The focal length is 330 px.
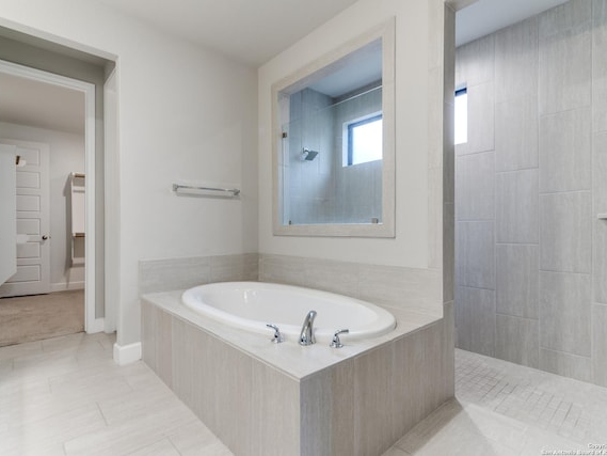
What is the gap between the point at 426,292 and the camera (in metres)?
1.82

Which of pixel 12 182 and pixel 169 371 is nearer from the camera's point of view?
pixel 169 371

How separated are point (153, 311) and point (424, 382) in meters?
1.68

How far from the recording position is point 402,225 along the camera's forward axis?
1948 mm

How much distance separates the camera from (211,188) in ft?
8.80

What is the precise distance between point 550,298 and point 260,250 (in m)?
2.20

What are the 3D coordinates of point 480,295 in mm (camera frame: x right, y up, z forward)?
(1346, -513, 2539)

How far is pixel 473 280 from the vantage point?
258 centimetres

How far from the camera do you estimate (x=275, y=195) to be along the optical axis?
2.86 metres

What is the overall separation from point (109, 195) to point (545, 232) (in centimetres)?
332

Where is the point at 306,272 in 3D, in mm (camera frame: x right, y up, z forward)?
(21, -350, 2546)

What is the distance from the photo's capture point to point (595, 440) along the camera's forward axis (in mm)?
1503

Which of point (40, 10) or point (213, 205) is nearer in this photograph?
point (40, 10)

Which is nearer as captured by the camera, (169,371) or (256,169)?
(169,371)

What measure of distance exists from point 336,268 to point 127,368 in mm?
1576

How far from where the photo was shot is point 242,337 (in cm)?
141

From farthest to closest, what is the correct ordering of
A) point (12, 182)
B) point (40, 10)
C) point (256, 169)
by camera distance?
point (12, 182)
point (256, 169)
point (40, 10)

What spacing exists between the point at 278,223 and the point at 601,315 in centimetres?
223

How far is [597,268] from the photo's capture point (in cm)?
203

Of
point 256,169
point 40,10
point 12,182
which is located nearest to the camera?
point 40,10

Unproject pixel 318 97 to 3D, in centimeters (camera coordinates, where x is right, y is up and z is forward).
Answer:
(12, 112, 282)

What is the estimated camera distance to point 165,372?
6.42ft

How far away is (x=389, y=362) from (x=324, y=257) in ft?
3.64
